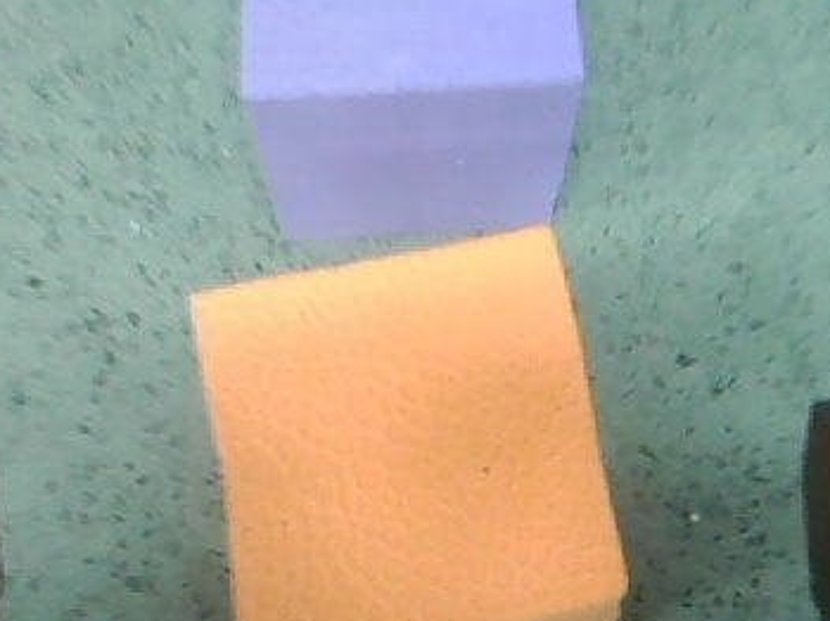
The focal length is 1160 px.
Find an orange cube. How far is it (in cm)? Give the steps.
Location: (425, 527)
Edge pixels: (227, 503), (597, 432)
Apparent size = √((597 - 227)² + (503 - 432)²) = 377 px
Real size ≈ 5.6 cm
Distance from the camera = focal length · real size / apparent size = 1160 · 5.6 / 377 = 17.2 cm
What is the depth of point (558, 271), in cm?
18.4
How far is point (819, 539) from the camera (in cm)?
10.2
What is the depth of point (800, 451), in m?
0.232
